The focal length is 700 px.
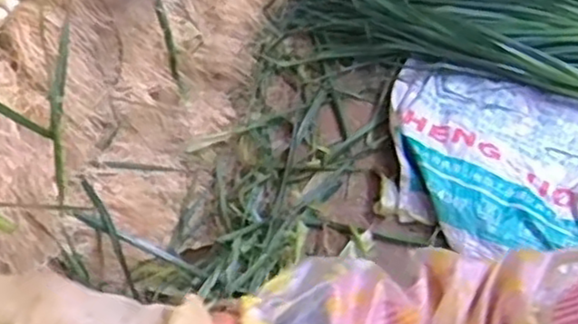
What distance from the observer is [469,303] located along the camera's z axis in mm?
418

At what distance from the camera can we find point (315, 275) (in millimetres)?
437

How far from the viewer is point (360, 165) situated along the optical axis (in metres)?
1.139

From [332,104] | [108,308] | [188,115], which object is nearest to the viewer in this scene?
[108,308]

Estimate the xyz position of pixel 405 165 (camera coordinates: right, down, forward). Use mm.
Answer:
(187, 6, 1118)

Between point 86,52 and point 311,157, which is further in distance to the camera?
point 311,157

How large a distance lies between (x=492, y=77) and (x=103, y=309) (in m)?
1.005

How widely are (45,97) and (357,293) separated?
0.379 metres

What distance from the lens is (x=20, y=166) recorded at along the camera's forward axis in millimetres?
646

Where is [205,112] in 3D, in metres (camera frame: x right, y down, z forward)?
(-0.134, -0.081, 1.133)

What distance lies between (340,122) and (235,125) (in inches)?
7.23

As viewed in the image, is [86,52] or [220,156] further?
[220,156]

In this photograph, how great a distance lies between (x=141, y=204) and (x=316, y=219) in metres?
0.268

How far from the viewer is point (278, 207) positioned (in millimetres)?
1084

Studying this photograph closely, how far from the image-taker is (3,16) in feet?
2.151

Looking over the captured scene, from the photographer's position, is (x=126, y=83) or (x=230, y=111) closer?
(x=126, y=83)

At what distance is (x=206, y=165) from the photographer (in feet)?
3.670

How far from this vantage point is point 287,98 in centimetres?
123.2

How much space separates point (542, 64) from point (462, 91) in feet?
0.530

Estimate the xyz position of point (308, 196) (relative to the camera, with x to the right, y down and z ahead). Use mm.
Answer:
(32, 54, 1102)

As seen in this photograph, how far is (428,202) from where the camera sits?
1095mm

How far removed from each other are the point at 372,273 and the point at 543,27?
96.6 centimetres

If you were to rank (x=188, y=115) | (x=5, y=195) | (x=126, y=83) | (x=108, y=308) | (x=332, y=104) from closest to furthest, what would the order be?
(x=108, y=308)
(x=5, y=195)
(x=126, y=83)
(x=188, y=115)
(x=332, y=104)
